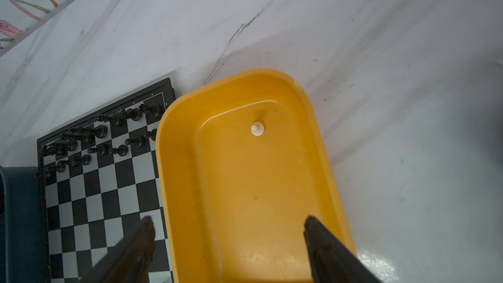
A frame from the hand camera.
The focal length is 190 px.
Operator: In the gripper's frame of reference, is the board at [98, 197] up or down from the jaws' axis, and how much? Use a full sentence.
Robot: The up/down offset of the board at [98, 197] from the tool axis, in the tool frame, is 14.8 cm down.
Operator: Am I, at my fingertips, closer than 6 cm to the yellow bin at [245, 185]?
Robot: Nope
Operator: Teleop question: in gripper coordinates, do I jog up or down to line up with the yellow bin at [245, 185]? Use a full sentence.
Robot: In the gripper's own frame, pointing straight at the yellow bin at [245, 185] requires the gripper to move down.
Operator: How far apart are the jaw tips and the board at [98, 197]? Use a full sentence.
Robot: From the end effector fingertips to the board at [98, 197] it is 29.0 cm.
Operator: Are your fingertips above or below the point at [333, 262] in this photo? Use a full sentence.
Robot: In the photo, the fingertips are above the point at [333, 262].
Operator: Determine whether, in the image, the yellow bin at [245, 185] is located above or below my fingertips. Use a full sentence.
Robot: The yellow bin at [245, 185] appears above the fingertips in the image.
